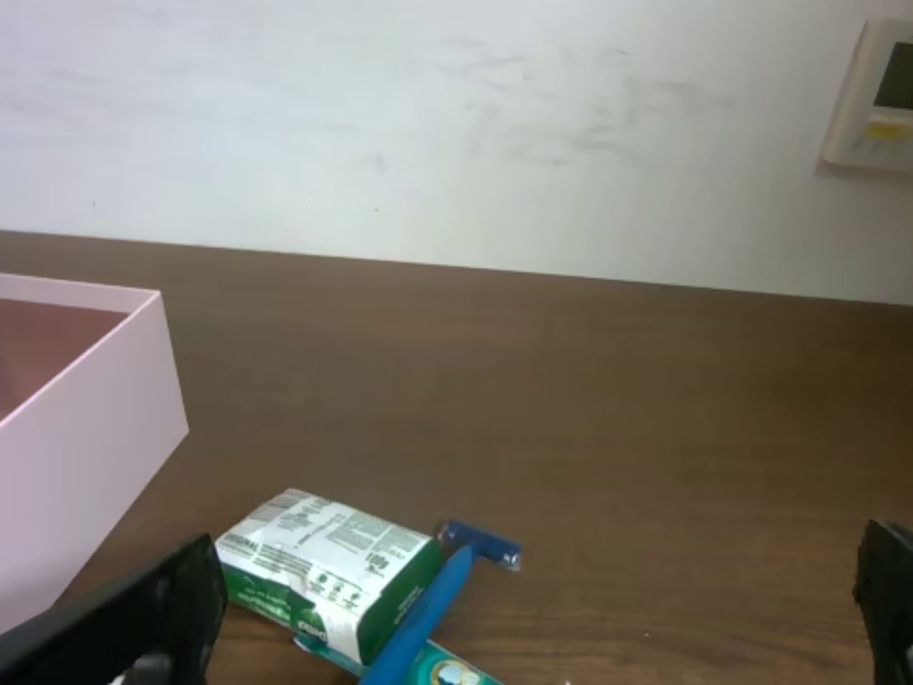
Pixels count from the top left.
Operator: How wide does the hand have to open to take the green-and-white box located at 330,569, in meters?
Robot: 0.053
